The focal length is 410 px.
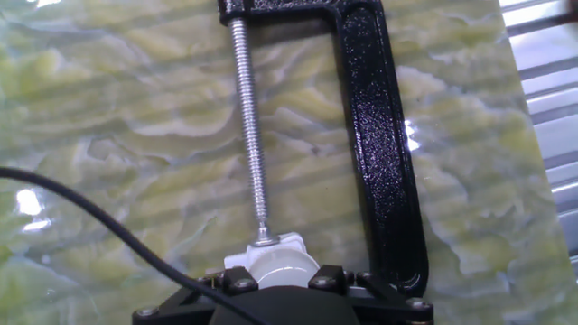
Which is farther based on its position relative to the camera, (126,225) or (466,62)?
(466,62)

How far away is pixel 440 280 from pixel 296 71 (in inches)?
8.12

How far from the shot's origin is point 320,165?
33.3cm

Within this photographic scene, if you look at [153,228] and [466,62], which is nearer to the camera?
[153,228]

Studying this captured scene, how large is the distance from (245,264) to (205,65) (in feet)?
0.53

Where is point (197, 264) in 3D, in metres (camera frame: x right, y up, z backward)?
(-0.075, -0.084, -0.323)

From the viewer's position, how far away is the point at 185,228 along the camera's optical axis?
0.32 metres

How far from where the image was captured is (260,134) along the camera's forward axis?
314 mm

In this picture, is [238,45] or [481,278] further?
[481,278]

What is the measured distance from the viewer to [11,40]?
324 mm

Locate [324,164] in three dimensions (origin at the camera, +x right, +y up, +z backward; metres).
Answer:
(0.027, -0.005, -0.333)

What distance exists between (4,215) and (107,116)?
0.357 ft

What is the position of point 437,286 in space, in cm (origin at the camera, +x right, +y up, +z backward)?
(11.8, -10.3, -33.2)

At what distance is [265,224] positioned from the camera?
12.04 inches

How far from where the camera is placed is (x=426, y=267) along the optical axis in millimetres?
319

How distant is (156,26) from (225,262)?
19.7 cm

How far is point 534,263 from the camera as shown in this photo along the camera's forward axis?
33.8 cm

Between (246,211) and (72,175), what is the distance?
0.14 m

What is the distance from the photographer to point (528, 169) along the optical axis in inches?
13.52

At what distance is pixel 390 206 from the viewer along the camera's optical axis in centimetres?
31.9

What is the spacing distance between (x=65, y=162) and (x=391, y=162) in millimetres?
256
